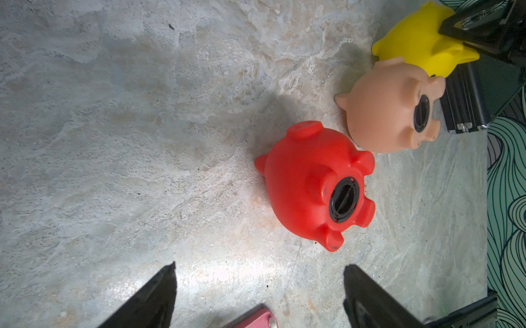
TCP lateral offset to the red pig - 4 centimeters to the right.
